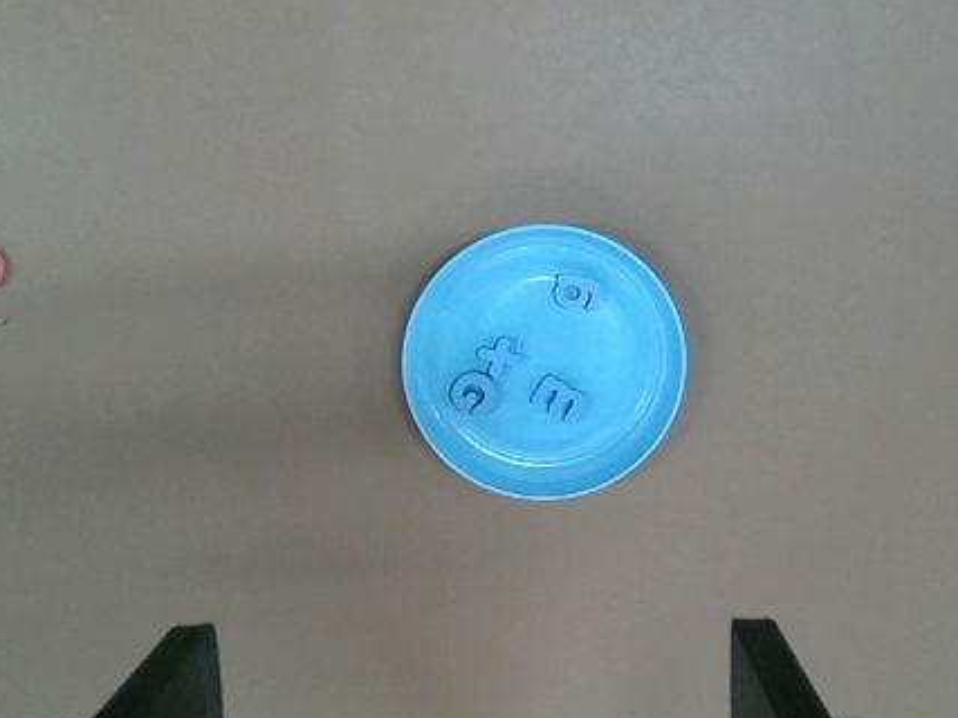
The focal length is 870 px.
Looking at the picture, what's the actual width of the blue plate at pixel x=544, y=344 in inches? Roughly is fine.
approx. 8 inches
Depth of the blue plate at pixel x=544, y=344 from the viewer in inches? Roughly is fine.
approx. 24 inches
